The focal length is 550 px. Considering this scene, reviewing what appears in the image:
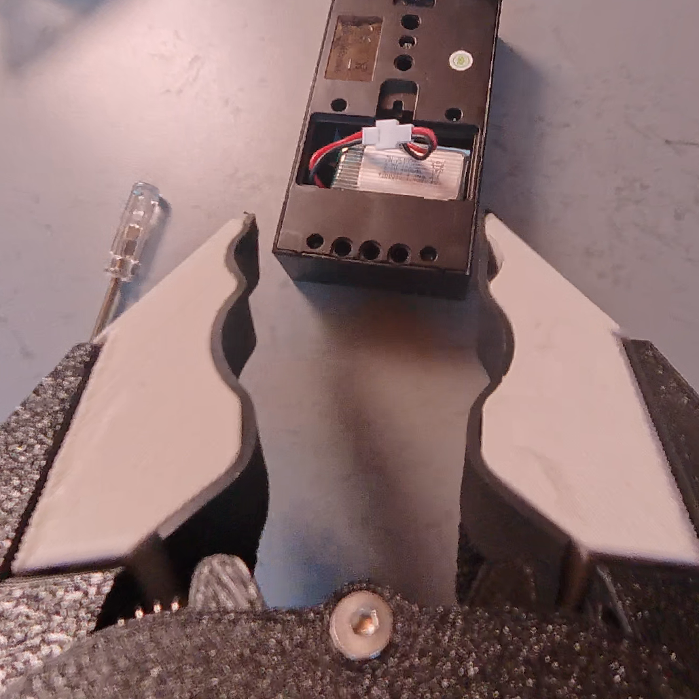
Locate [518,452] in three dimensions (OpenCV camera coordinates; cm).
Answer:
(2.3, 1.3, 7.5)

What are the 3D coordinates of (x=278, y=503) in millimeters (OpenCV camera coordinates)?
(-19, 42, 164)

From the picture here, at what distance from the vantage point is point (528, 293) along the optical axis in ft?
0.339

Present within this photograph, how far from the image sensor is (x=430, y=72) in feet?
0.494

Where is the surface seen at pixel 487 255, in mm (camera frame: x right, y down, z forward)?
(32, -22, 120)

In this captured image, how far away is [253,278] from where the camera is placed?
0.110 m

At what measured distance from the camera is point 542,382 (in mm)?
85

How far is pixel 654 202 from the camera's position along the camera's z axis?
0.165 metres

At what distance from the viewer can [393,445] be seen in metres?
0.162

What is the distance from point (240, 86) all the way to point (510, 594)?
0.630 ft

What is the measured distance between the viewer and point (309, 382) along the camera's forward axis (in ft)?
0.556

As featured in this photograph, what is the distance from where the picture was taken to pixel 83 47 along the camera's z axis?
0.685ft

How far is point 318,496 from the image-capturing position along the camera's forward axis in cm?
16.2
